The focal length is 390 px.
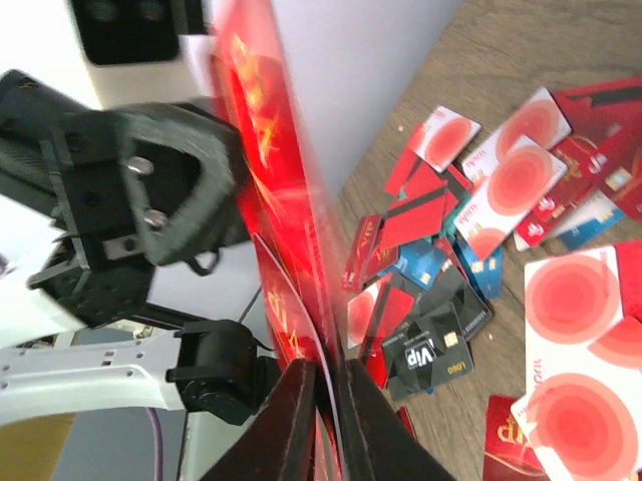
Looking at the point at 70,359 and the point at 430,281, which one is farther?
the point at 70,359

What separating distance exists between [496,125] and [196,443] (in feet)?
2.538

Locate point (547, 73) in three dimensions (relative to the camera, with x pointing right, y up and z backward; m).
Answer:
(0.177, 0.130, -0.301)

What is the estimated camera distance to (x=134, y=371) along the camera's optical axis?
1.176ft

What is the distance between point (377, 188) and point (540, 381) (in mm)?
296

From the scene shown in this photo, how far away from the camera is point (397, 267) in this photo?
0.374 metres

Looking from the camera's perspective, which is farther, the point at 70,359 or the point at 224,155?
the point at 70,359

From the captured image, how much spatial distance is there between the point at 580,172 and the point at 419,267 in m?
0.143

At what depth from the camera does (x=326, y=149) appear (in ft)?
1.997

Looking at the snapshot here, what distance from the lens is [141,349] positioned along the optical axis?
372mm

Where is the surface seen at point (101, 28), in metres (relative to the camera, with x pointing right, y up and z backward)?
(-0.088, 0.086, -0.157)

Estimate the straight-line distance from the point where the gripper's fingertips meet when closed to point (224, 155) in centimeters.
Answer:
6.6

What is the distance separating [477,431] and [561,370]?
69 mm

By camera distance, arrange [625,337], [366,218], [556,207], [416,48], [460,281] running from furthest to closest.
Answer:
[416,48] → [366,218] → [460,281] → [556,207] → [625,337]

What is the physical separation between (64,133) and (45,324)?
0.688ft

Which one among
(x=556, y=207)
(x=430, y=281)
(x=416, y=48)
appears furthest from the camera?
(x=416, y=48)

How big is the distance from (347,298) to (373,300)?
0.056 metres

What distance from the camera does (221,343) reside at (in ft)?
1.258

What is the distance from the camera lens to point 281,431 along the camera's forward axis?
0.199 ft

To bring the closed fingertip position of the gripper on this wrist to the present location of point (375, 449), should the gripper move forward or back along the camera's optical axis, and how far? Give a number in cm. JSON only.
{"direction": "back", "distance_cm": 3.9}

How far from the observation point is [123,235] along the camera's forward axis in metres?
0.178

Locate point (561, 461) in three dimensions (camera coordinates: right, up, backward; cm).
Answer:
(12.5, -11.4, -20.0)

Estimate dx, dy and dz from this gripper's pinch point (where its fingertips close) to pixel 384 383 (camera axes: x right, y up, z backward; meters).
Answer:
(0.055, -0.089, -0.242)

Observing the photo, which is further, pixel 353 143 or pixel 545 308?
pixel 353 143

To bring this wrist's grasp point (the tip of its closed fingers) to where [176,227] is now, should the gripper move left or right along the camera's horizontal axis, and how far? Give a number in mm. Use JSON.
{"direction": "left", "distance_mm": 55}

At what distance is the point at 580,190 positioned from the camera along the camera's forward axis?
0.238m

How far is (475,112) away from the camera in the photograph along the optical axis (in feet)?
1.186
